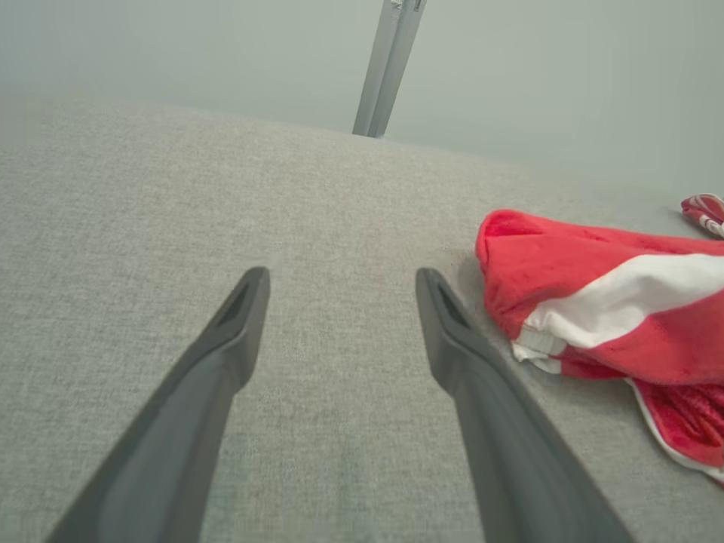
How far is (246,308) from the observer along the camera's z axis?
0.089 meters

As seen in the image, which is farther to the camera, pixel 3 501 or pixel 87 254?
pixel 87 254

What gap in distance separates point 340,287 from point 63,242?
5.86 inches

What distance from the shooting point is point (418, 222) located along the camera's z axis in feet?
0.902

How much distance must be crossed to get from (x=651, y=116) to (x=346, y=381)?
941 mm

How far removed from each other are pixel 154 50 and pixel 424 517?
0.663 metres

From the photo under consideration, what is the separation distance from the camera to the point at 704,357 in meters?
0.173

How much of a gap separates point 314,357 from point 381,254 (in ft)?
0.293

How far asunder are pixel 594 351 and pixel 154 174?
0.276m

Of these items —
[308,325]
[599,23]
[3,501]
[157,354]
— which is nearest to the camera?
[3,501]

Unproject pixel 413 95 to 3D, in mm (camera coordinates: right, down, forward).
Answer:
(94, -321, 674)

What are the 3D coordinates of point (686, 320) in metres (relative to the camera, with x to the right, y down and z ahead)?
(0.146, 0.022, 0.173)

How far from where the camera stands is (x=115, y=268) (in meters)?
0.175

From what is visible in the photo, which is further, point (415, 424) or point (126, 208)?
point (126, 208)

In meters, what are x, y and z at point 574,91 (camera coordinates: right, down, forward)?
(0.405, -0.344, 0.719)

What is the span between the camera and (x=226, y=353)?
0.254 feet

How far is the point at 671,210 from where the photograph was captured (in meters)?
0.452

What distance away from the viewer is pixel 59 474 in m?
0.115

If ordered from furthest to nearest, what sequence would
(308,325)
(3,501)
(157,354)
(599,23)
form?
(599,23) → (308,325) → (157,354) → (3,501)

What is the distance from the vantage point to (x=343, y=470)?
0.144 meters

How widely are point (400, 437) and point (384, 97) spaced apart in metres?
0.629

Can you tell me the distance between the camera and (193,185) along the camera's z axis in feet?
0.785
